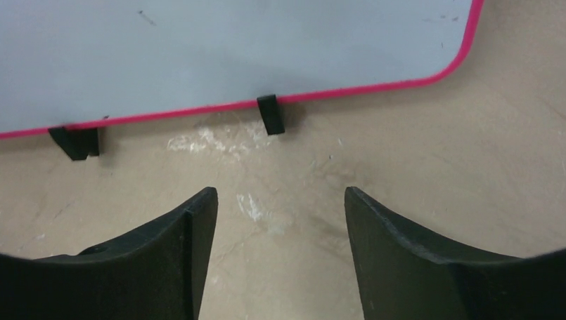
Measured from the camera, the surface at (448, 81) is 21.8cm away.
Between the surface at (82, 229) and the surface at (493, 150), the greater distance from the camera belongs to the surface at (82, 229).
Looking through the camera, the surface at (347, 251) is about 21.8cm away.
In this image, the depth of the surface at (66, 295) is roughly 5.0cm.
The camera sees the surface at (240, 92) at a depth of 20.6cm.
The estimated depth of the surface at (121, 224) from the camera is 25.0cm.
